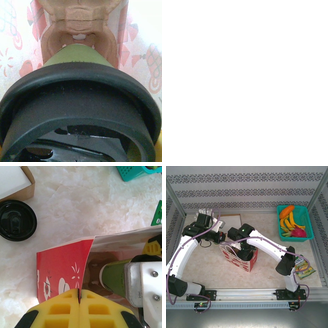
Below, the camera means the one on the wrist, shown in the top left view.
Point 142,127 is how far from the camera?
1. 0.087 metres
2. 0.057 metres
2
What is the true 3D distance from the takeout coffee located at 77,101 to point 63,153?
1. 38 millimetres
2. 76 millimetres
1
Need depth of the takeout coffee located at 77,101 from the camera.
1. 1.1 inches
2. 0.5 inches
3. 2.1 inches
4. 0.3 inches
3
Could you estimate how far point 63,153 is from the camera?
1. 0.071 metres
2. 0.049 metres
1
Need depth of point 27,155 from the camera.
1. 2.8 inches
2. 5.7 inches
1
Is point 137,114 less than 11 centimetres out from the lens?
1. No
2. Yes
2
